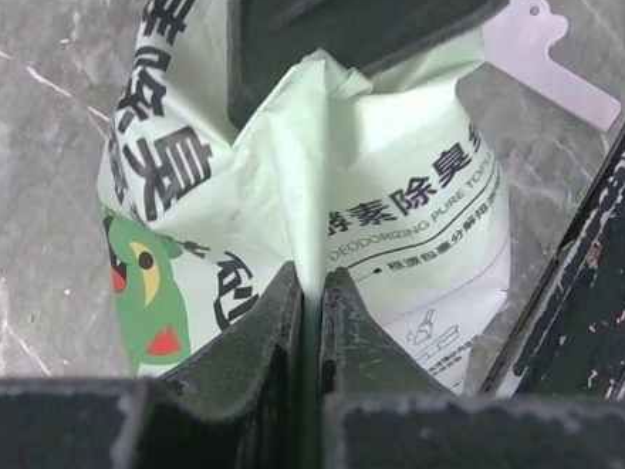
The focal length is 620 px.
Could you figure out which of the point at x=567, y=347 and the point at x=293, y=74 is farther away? point at x=567, y=347
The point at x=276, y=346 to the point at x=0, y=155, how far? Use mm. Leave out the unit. 318
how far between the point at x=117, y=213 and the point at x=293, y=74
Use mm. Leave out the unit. 83
